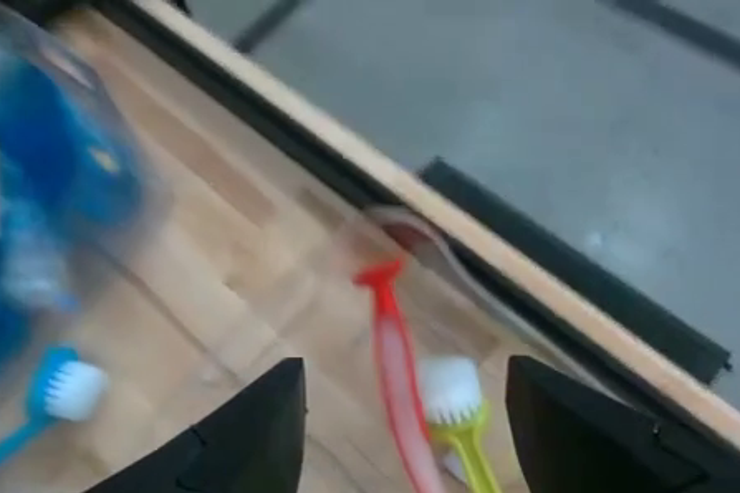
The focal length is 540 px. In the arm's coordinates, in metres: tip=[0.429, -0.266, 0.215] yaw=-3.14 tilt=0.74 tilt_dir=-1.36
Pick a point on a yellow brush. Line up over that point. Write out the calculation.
Yellow brush: at (477, 450)
Where the gripper would land: (450, 452)
Offset right in the picture ≈ 0.014 m
Offset up in the picture ≈ 0.000 m
Picture right, in the arm's axes = (cos(yaw), sin(yaw)) = (cos(-3.14), sin(-3.14)) = (-1.000, -0.002)
Picture up, in the arm's axes = (-sin(yaw), cos(yaw)) = (0.002, -1.000)
Move = offset right × picture right + offset up × picture up = 0.014 × (-1.000, -0.002) + 0.000 × (0.002, -1.000) = (-0.014, 0.000) m
New position = tip + move = (0.429, -0.266) + (-0.014, 0.000) = (0.415, -0.266) m
Distance to move = √((-0.014)² + 0.000²) = 0.014 m
Lined up already (within 0.02 m)? 0.014 < 0.02, so yes
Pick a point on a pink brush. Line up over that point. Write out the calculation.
Pink brush: at (398, 406)
Where the gripper would land: (450, 452)
Offset right in the picture ≈ -0.024 m
Offset up in the picture ≈ 0.020 m
Picture right, in the arm's axes = (cos(yaw), sin(yaw)) = (cos(-3.14), sin(-3.14)) = (-1.000, -0.002)
Picture up, in the arm's axes = (-sin(yaw), cos(yaw)) = (0.002, -1.000)
Move = offset right × picture right + offset up × picture up = -0.024 × (-1.000, -0.002) + 0.020 × (0.002, -1.000) = (0.024, -0.020) m
New position = tip + move = (0.429, -0.266) + (0.024, -0.020) = (0.453, -0.286) m
Distance to move = √(0.024² + (-0.020)²) = 0.031 m
Lined up already (within 0.02 m)? 0.031 ≥ 0.02, so no
